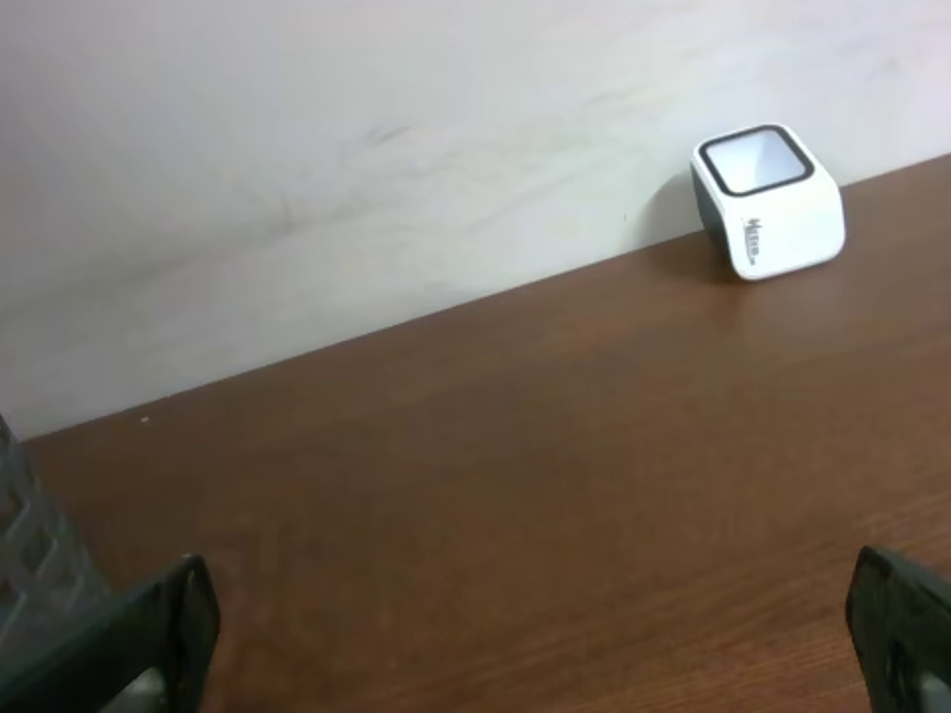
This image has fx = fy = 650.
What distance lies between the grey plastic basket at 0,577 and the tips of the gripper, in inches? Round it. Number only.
11

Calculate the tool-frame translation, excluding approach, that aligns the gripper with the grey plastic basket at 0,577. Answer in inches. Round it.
left by 8, down by 5

